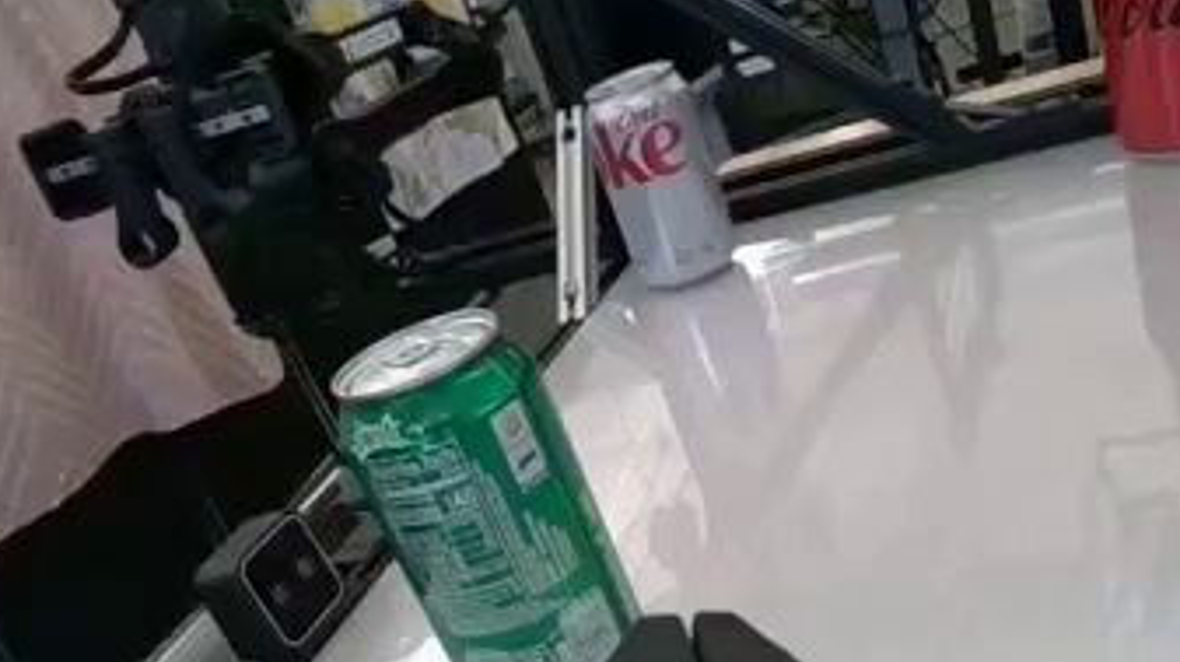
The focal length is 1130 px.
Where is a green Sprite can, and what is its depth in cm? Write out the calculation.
Location: (456, 443)
Edges: (398, 552), (581, 471)
Size in the image = √((581 − 398)² + (552 − 471)²) = 200 px
Real size ≈ 6.1 cm
Depth = focal length × real size / size in the image = 1130 × 6.1 / 200 = 34.5 cm
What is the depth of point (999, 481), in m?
0.380
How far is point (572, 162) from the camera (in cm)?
69.9
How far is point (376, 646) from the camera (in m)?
0.441
